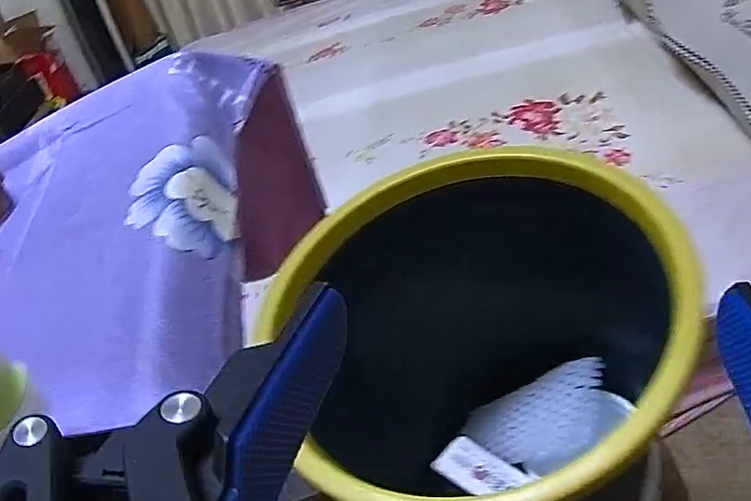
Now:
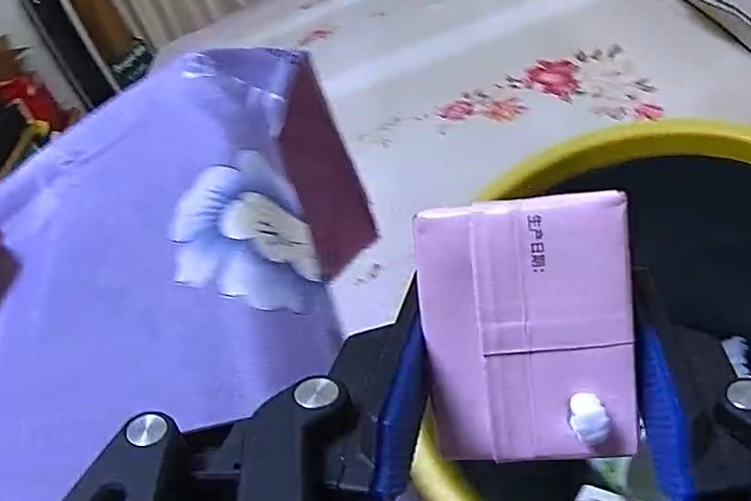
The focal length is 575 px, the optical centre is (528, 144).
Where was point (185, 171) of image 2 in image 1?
[152, 146]
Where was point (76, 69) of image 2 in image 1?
[98, 54]
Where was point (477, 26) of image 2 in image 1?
[475, 61]
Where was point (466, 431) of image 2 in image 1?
moved
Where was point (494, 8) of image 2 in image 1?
[494, 45]
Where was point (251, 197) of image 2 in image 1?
[195, 171]
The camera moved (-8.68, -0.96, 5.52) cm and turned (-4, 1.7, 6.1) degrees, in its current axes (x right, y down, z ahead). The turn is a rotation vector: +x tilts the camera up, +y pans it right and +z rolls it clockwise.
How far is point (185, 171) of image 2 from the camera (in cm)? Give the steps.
Same point in image 1: (152, 146)
Lens distortion: too large to triangulate
Depth by eye ≈ 30.4 cm
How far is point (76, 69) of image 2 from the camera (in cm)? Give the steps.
Same point in image 1: (98, 54)
Lens distortion: too large to triangulate
Depth by eye ≈ 187.1 cm
